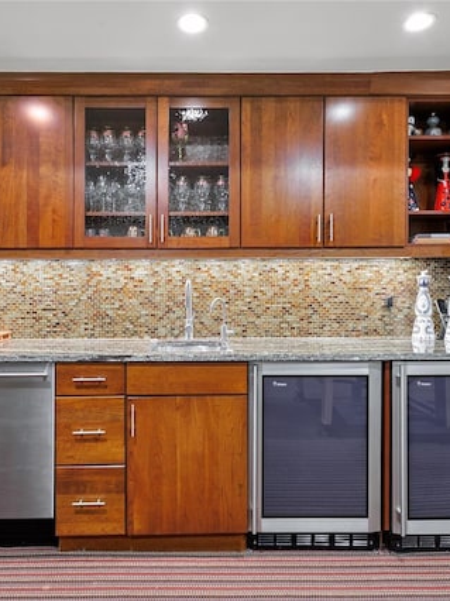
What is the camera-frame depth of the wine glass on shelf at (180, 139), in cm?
306.2
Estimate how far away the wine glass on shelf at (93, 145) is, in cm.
305.3
